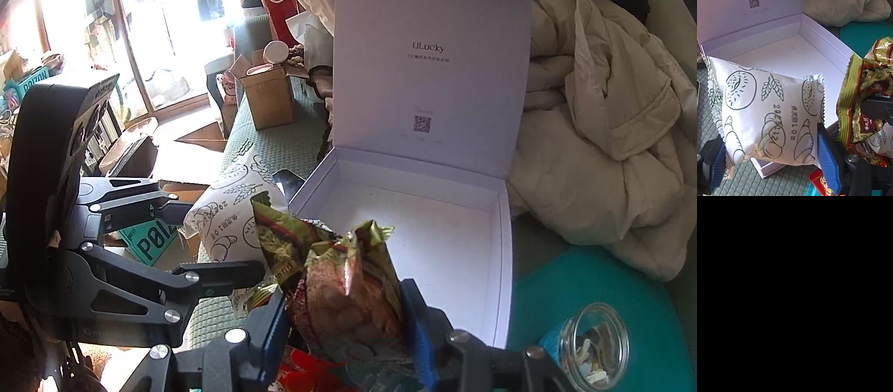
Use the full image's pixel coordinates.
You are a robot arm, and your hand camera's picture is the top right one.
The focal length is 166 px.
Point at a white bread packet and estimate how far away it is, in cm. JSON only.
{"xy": [771, 115], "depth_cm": 9.1}
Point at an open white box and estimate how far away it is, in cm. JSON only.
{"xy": [806, 48], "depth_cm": 34.4}
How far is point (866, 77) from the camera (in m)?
0.09
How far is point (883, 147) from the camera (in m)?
0.17
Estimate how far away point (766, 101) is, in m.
0.10
